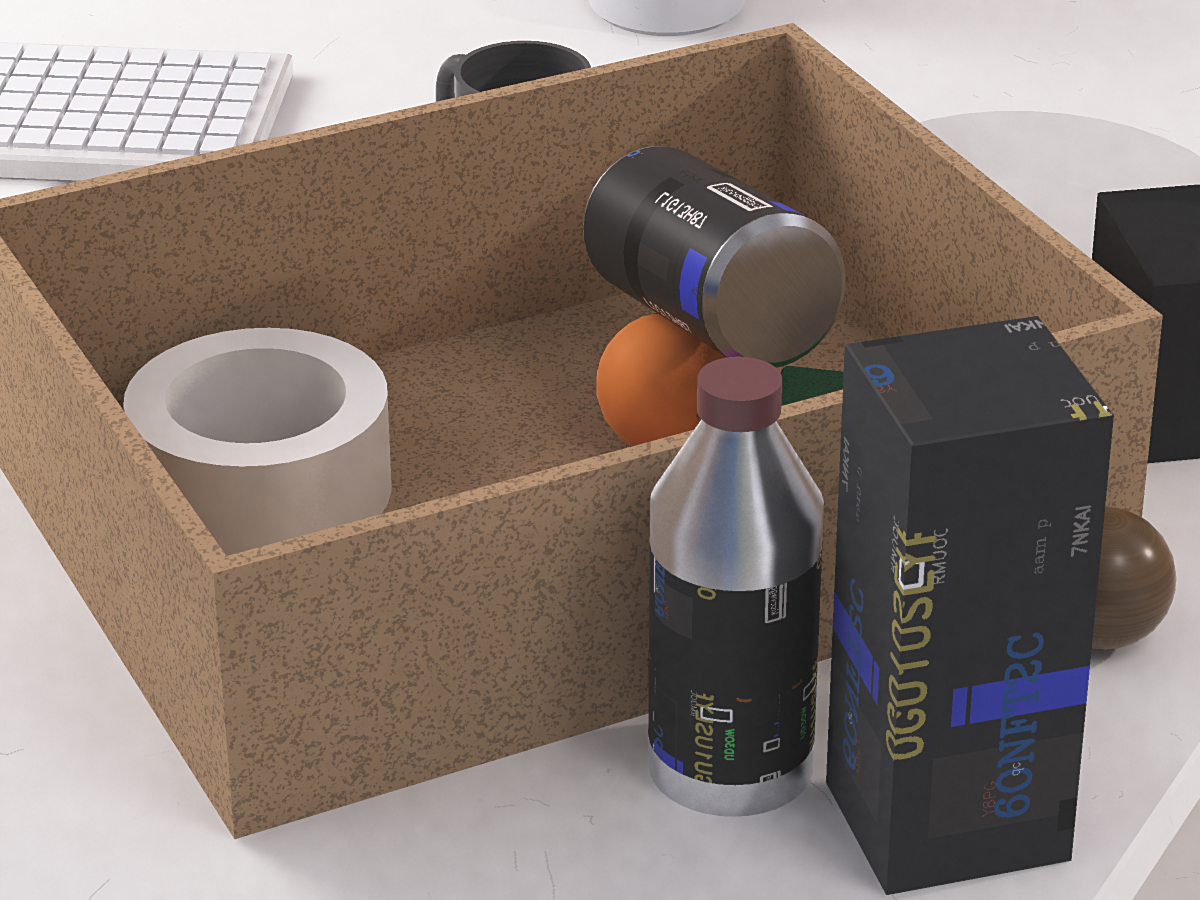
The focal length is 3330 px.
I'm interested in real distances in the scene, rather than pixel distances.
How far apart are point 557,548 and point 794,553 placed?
0.319ft

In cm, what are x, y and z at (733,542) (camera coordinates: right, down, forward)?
(4.7, 3.3, 117.8)

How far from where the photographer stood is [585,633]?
1.26m

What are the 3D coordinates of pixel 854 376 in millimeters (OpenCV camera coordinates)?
(88, -25, 1149)

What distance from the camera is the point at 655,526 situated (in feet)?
3.93

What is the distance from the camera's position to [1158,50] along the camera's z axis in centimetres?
179.0

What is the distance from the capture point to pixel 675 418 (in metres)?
1.41

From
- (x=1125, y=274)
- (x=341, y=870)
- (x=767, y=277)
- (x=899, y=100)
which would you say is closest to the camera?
(x=341, y=870)

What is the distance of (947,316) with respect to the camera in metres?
1.46

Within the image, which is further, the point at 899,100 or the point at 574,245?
the point at 899,100

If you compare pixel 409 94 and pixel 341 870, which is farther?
pixel 409 94

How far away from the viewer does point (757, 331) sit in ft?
4.43

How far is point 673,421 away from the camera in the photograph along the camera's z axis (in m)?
1.41

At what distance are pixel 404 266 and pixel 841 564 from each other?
0.37 meters

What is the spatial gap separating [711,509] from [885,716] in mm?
95

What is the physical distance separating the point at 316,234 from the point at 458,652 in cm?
29.9

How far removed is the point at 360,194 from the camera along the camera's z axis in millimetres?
1472

